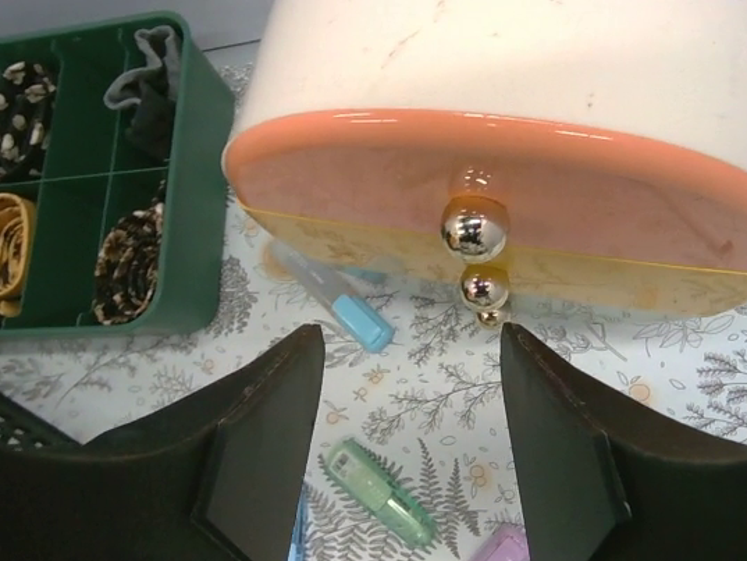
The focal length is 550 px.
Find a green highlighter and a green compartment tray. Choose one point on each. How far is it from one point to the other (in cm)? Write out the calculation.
Green highlighter: at (351, 467), depth ~ 36.1 cm
Green compartment tray: at (98, 178), depth ~ 39.7 cm
Difference in the image plane ~ 27.3 cm
Depth difference = 39.7 - 36.1 = 3.6 cm
Total distance = sqrt(difference in the image plane**2 + depth difference**2) = sqrt(27.3**2 + 3.6**2) = 27.5 cm
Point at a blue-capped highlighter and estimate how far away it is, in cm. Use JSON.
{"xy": [323, 283], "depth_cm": 40.3}
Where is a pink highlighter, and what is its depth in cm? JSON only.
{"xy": [502, 557], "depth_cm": 34.1}
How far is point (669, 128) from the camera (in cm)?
13.6
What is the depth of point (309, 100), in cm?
16.1
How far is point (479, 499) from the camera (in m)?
0.354
